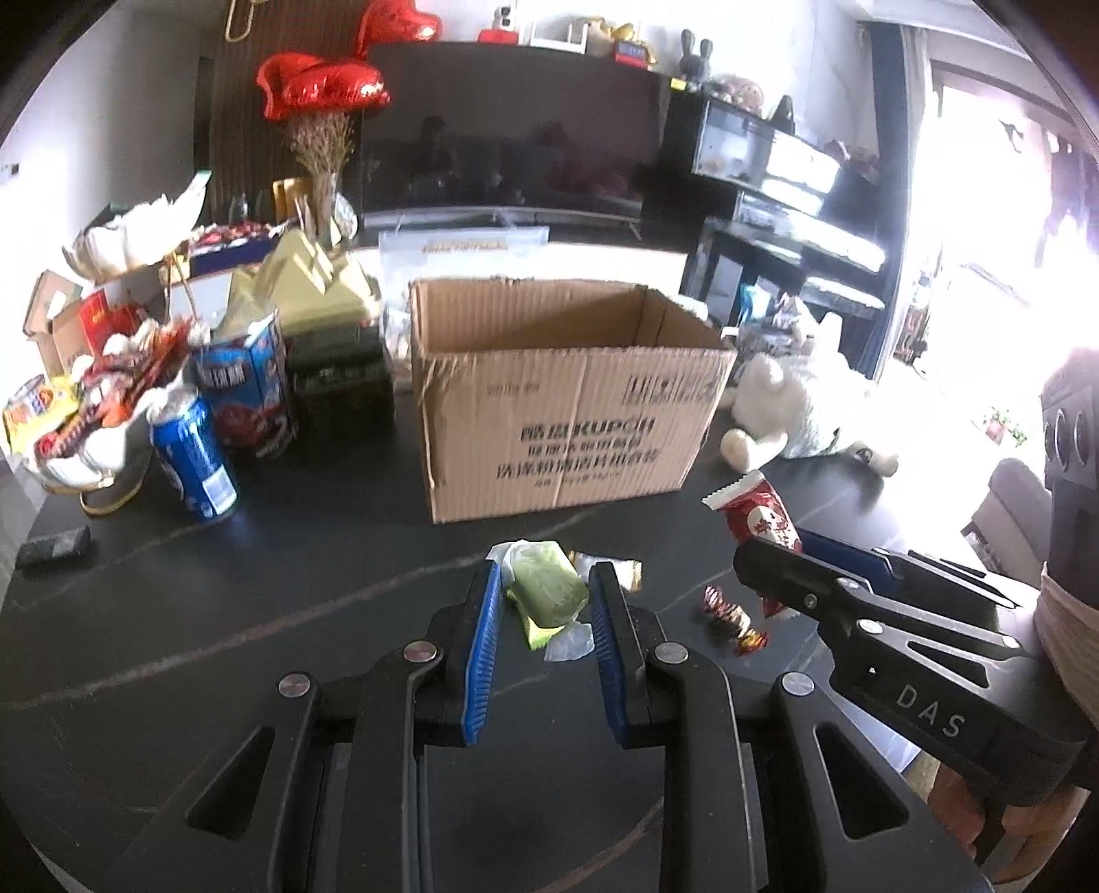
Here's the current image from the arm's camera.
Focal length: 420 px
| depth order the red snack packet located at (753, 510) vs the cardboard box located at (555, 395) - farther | cardboard box |
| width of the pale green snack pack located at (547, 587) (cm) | 1.9 |
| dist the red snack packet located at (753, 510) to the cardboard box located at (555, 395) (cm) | 15.4 |
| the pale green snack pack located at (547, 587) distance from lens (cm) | 11.9 |
